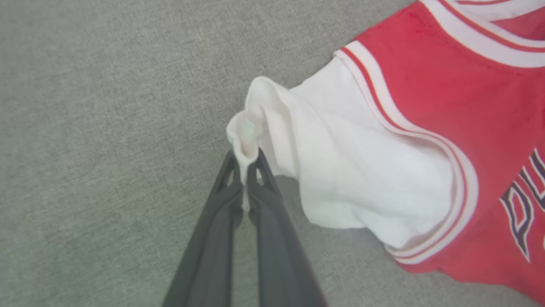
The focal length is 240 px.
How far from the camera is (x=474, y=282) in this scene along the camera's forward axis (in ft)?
0.505

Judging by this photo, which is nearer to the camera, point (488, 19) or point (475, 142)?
point (475, 142)

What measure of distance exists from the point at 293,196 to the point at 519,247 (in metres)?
0.141

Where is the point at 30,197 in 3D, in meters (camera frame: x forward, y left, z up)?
(0.118, 0.129, -0.024)

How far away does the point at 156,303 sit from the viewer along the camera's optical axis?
122 mm

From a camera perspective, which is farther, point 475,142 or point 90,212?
point 475,142

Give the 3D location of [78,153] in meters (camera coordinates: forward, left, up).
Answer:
(0.125, 0.107, 0.000)

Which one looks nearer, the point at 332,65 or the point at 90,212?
the point at 90,212

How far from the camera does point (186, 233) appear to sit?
128mm

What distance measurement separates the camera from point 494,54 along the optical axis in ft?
0.539

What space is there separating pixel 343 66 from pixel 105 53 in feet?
0.491

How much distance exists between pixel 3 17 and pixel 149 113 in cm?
12.9

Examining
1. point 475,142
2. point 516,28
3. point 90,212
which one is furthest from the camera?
point 516,28

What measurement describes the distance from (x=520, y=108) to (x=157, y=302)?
24.8cm

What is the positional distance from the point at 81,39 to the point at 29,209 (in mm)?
105

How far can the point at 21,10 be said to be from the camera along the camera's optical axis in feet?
0.449

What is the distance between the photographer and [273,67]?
15.0 centimetres

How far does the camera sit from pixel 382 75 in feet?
0.511

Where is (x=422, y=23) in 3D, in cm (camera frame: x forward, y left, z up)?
(17.0, -10.7, 9.2)

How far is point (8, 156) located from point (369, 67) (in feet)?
0.723

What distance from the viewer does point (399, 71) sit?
159 millimetres

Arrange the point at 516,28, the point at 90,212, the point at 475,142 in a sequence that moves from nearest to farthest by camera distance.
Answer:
1. the point at 90,212
2. the point at 475,142
3. the point at 516,28

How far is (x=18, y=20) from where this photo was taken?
0.135m
